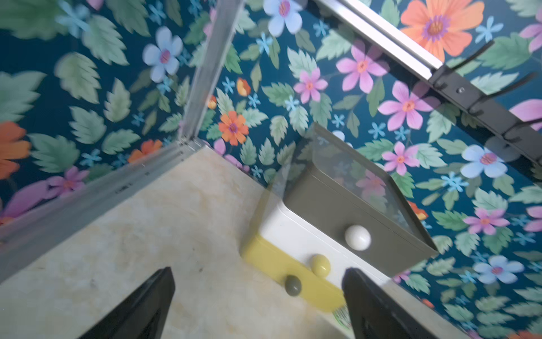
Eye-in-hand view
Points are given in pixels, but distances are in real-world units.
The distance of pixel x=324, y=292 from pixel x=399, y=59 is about 15.8 in.
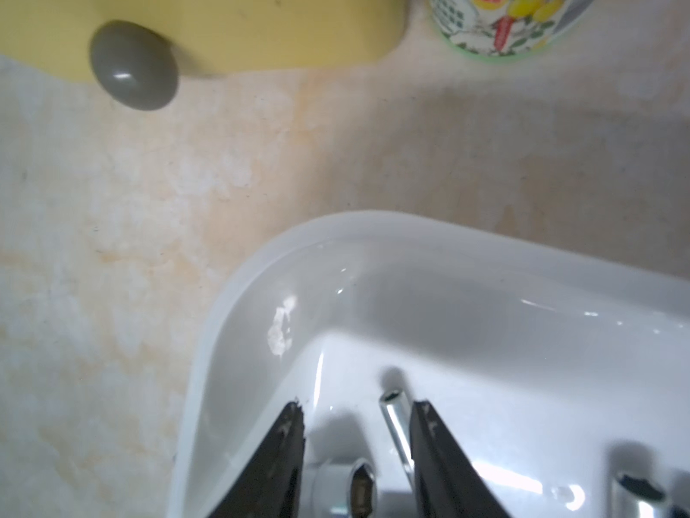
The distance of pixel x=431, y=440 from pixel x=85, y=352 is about 8.5 in.
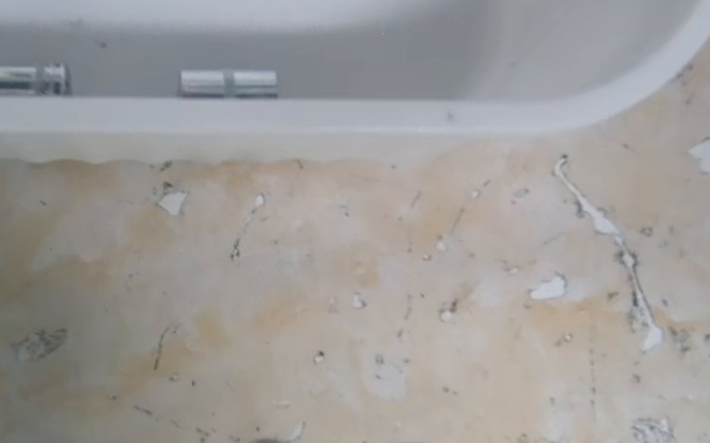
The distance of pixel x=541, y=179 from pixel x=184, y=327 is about 4.4 in.
